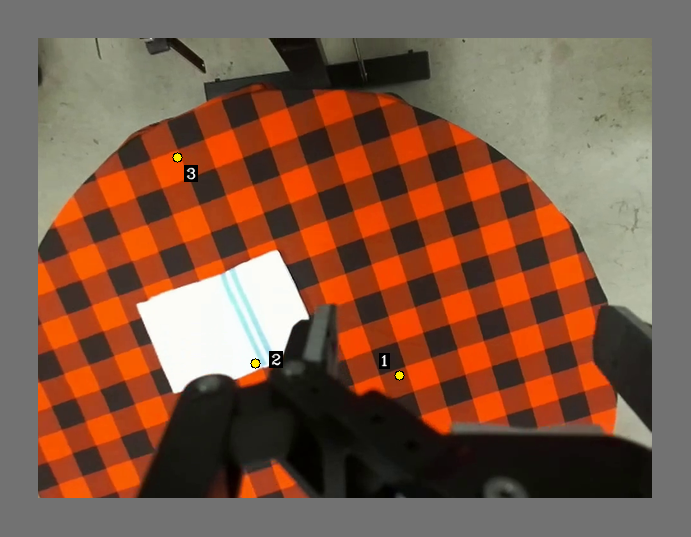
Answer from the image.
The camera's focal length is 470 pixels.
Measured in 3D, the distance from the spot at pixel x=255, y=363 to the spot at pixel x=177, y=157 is 31.6 cm.
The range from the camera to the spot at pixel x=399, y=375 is 69.6 cm.
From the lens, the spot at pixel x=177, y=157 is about 66.9 cm away.
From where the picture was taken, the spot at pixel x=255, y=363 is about 70.9 cm away.
